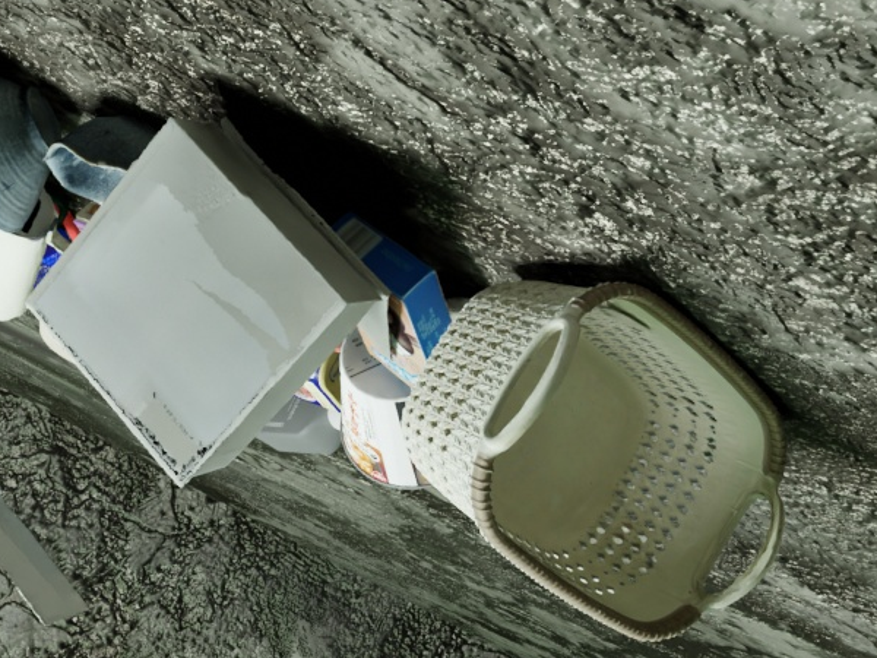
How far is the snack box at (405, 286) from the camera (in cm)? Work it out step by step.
Edge pixels: (365, 223), (405, 383)
Physical size ≈ 11.7 cm
Size in pixels = √((405 - 365)² + (383 - 223)²) = 165 px
Focal length ≈ 1340 px
Distance = focal length × physical size / size in pixels = 1340 × 11.7 / 165 = 95.0 cm
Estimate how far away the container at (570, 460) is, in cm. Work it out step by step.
Edge pixels: (453, 317), (763, 572)
Physical size ≈ 25.8 cm
Size in pixels = √((763 - 453)² + (572 - 317)²) = 401 px
Distance = focal length × physical size / size in pixels = 1340 × 25.8 / 401 = 86.2 cm
